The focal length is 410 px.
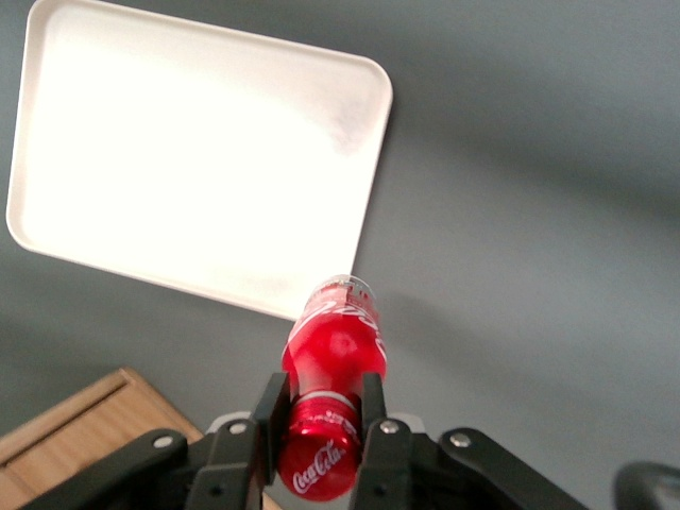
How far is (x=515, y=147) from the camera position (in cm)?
39.3

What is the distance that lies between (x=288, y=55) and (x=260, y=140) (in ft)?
0.286

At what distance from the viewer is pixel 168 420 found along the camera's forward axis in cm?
43.8

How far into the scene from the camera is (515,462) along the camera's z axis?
9.2cm

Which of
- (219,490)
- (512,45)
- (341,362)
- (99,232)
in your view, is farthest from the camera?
(99,232)

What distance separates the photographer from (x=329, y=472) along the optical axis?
12.3cm

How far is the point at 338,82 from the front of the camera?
1.315 ft

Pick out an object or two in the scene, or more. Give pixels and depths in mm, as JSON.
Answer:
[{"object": "small red coke bottle", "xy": [332, 352], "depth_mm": 162}]

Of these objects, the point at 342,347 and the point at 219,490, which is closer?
the point at 219,490

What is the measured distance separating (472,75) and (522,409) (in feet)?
1.113

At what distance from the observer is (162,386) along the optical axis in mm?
457

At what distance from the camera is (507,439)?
16.81 inches

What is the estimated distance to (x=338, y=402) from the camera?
13.3cm

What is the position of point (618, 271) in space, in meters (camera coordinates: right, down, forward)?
(0.268, 0.016, 0.397)

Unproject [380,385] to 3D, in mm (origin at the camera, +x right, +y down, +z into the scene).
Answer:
(12, 43, 137)

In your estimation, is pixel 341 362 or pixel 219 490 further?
pixel 341 362

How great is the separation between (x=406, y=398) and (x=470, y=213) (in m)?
0.204

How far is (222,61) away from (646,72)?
0.404m
